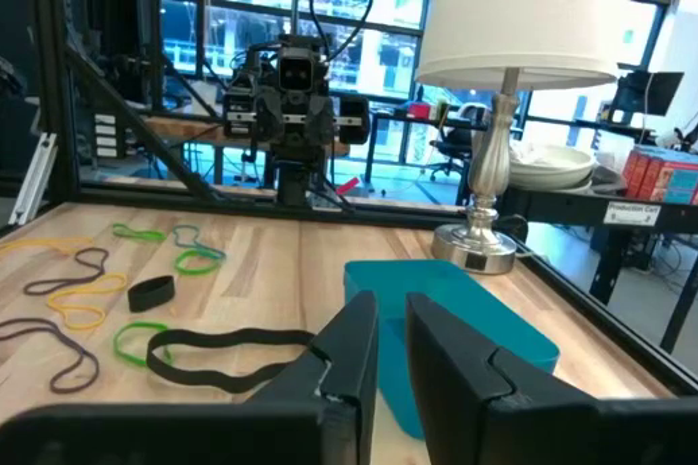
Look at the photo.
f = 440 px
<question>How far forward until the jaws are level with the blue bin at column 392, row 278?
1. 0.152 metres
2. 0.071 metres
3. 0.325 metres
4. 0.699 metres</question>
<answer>3. 0.325 metres</answer>
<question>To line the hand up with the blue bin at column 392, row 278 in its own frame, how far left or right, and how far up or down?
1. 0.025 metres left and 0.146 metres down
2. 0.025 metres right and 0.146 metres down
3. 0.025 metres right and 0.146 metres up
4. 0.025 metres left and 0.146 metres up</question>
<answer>2. 0.025 metres right and 0.146 metres down</answer>
